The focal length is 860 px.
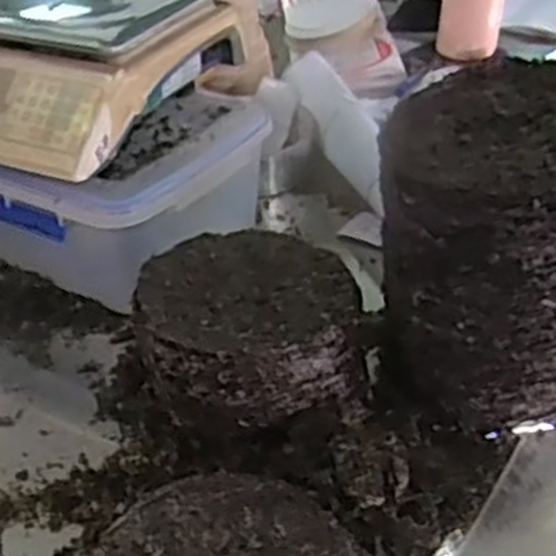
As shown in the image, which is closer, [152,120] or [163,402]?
[163,402]

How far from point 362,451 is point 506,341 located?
0.491ft

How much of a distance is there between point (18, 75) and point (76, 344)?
0.954 ft

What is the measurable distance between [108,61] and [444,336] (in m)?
0.44

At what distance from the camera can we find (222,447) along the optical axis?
0.78m

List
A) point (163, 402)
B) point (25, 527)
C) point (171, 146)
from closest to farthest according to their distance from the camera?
point (25, 527) → point (163, 402) → point (171, 146)

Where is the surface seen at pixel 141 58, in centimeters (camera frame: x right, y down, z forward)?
(-14.3, -22.1, 92.3)

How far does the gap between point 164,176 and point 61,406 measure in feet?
0.88

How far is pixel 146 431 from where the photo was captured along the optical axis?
82.1 centimetres

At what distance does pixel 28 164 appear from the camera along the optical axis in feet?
2.96

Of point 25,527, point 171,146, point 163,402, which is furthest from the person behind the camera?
point 171,146

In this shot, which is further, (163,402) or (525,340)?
(163,402)

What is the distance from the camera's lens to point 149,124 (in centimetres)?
104.4

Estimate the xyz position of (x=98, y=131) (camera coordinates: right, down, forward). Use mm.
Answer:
(-181, -144, 885)

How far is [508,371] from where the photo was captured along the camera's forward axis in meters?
0.77

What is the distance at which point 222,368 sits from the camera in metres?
0.75

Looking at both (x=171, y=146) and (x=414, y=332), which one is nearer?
(x=414, y=332)

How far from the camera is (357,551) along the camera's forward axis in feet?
2.11

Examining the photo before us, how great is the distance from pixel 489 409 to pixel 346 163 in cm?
51.9

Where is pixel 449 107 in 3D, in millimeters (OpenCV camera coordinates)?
(144, -141, 792)

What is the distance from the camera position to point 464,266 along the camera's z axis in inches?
28.25

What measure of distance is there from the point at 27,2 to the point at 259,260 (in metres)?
0.42

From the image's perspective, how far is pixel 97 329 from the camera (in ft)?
3.17
